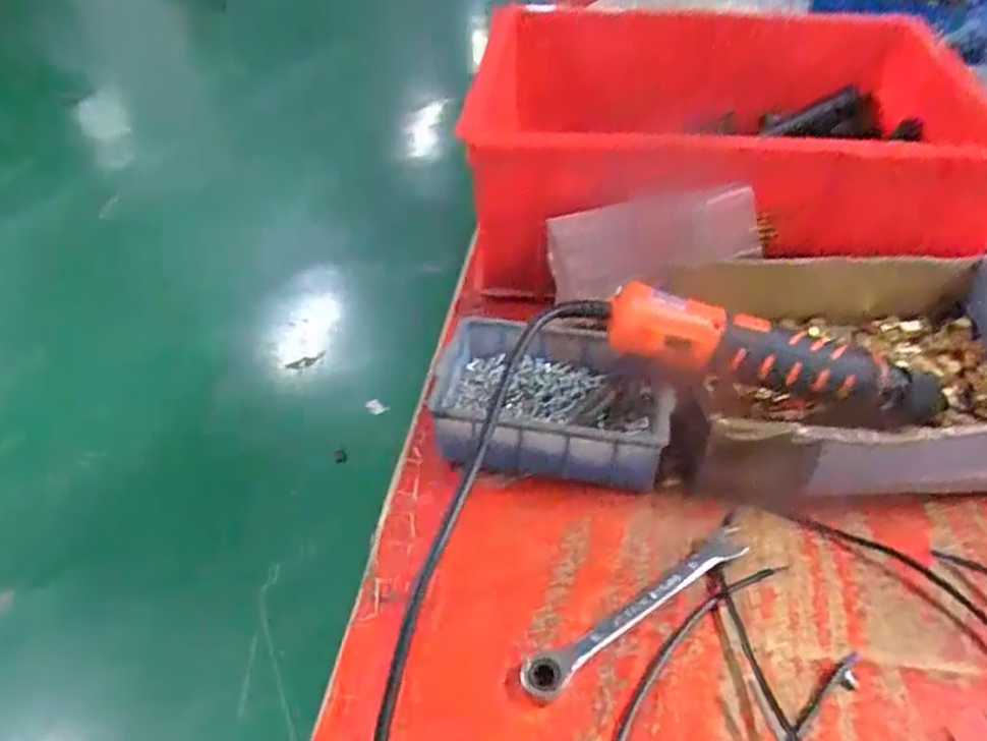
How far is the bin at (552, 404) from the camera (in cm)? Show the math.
Edges: (431, 390), (671, 421)
Physical span across the line of sight ≈ 16.0 cm
Span in pixels = √((671 - 431)² + (421 - 390)²) = 242 px
Focal length ≈ 740 px
Depth = focal length × physical span / span in pixels = 740 × 16.0 / 242 = 48.9 cm
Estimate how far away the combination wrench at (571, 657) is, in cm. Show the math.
Edges: (524, 691), (730, 536)
Physical span across the line of sight ≈ 13.8 cm
Span in pixels = √((730 - 524)² + (691 - 536)²) = 258 px
Depth = focal length × physical span / span in pixels = 740 × 13.8 / 258 = 39.6 cm
